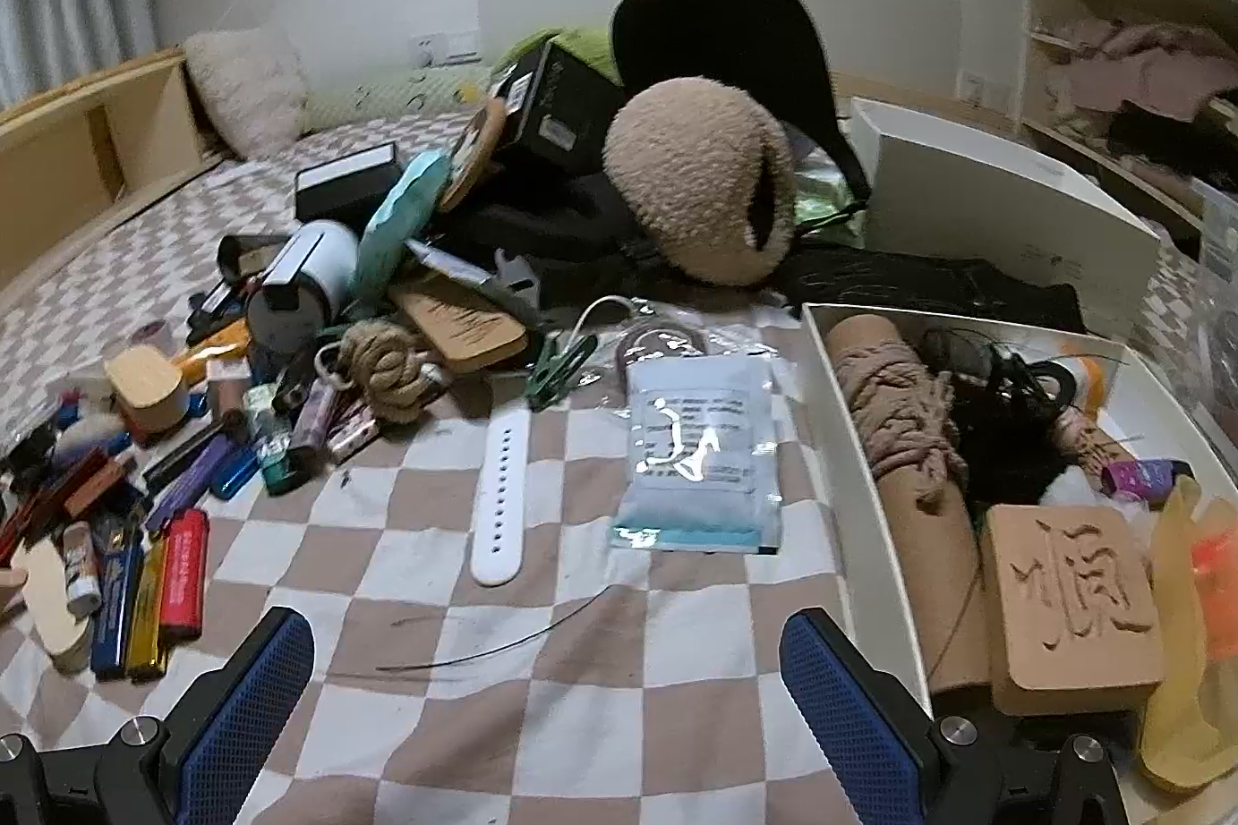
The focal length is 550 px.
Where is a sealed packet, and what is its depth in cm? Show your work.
Pixel: (697, 456)
Edge pixels: (626, 446), (776, 452)
Apparent size = √((776 − 626)² + (452 − 446)²) = 150 px
True size ≈ 6.5 cm
Depth = focal length × true size / apparent size = 550 × 6.5 / 150 = 23.8 cm
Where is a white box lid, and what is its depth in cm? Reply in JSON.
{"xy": [993, 206], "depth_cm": 30.3}
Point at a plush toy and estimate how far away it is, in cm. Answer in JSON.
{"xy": [706, 188], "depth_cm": 30.4}
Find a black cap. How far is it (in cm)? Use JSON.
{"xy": [724, 27], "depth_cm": 30.6}
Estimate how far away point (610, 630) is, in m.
0.19
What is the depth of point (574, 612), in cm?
19.3
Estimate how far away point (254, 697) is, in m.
0.08
